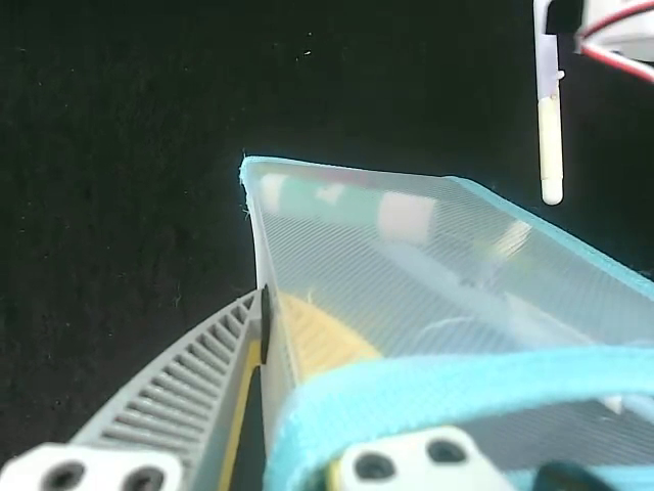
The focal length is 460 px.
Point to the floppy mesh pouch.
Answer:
(429, 277)

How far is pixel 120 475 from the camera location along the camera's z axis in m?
0.067

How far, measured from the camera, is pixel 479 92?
0.263 meters

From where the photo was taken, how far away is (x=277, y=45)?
0.260 m

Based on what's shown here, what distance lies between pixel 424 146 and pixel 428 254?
0.080 m

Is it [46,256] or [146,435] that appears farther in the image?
[46,256]

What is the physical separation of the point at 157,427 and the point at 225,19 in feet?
0.770

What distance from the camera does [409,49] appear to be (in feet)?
0.858

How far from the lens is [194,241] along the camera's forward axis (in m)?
0.258

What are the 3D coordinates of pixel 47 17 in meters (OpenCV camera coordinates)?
(-0.146, -0.121, 0.253)

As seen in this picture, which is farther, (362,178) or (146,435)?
(362,178)

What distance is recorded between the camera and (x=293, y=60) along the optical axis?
26.0 centimetres

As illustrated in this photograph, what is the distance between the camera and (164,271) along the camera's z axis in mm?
257

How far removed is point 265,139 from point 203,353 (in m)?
0.177

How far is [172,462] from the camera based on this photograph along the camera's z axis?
69mm

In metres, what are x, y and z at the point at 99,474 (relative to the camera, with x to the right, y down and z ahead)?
(-0.031, 0.033, 0.067)

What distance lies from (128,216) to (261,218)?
0.089 metres
